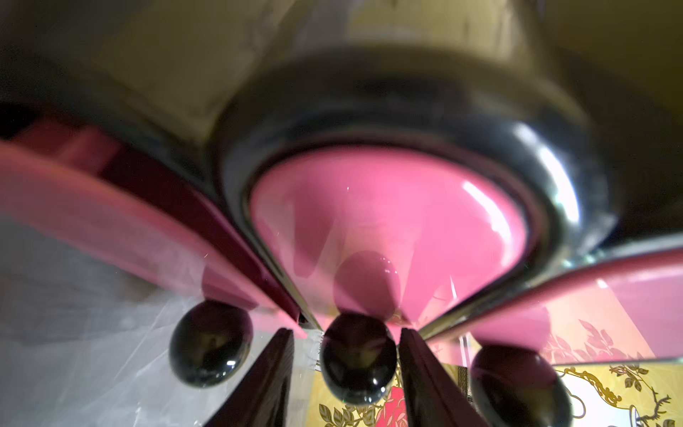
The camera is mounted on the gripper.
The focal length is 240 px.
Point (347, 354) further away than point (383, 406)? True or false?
false
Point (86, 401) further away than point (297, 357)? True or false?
false
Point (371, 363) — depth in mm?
That's 82 millimetres.
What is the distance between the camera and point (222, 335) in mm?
93 millimetres from the camera.
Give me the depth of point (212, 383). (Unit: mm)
92 millimetres or so.
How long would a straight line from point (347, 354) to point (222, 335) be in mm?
The distance is about 50 millimetres.
